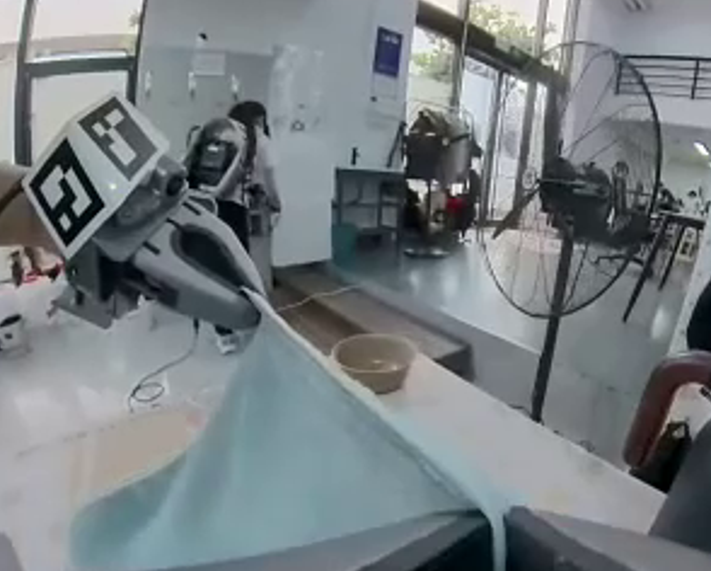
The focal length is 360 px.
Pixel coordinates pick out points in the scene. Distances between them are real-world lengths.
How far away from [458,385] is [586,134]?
2.537 feet

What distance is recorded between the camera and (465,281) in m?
2.815

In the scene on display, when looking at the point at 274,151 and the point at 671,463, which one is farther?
the point at 274,151

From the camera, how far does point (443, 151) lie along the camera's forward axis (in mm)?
3421

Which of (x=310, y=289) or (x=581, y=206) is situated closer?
(x=581, y=206)

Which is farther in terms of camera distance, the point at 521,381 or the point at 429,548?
the point at 521,381

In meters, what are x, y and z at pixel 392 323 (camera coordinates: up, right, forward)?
(-0.218, 0.212, 2.162)

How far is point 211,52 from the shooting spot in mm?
2553

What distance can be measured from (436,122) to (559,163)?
9.439ft

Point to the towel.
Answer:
[291,456]

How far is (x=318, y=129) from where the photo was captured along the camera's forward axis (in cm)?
318.0

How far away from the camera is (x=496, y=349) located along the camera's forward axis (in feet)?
5.642

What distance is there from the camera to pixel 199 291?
281mm

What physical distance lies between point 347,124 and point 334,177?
21.15 inches

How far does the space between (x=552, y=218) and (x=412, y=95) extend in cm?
350.7

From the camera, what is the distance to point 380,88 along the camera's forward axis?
11.589 ft

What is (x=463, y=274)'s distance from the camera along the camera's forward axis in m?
3.010

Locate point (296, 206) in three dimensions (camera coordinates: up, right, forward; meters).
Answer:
(0.623, -0.484, 3.081)
